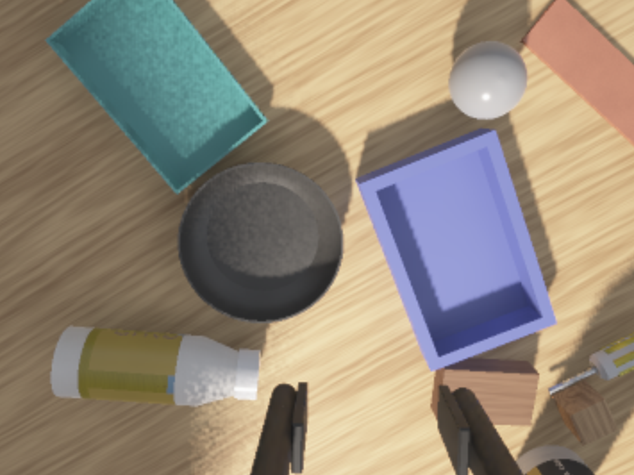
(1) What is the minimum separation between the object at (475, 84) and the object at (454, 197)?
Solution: 0.7 cm.
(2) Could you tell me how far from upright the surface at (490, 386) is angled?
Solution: 90°.
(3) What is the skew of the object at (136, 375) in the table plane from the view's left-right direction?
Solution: 6°.
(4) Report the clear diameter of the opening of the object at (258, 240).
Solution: 9.4 cm.
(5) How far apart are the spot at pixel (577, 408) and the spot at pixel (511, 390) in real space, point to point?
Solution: 4.5 cm.
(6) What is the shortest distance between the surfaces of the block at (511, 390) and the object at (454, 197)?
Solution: 0.4 cm.
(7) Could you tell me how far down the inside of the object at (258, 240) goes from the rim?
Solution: 2.0 cm.
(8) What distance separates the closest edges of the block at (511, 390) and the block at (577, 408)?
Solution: 2.1 cm.
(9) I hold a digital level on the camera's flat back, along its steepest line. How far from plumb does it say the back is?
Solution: 76°.
